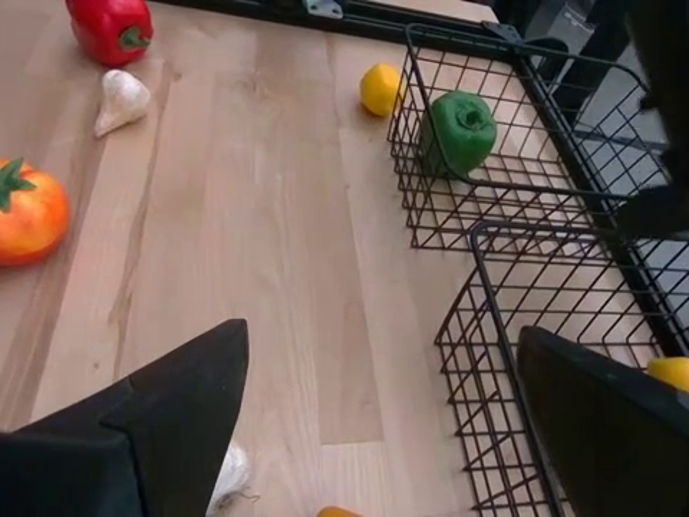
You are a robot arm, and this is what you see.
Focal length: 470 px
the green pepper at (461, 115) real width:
79 mm
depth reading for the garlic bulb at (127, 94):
434 mm
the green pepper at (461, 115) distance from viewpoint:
476 mm
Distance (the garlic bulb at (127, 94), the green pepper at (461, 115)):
327 mm
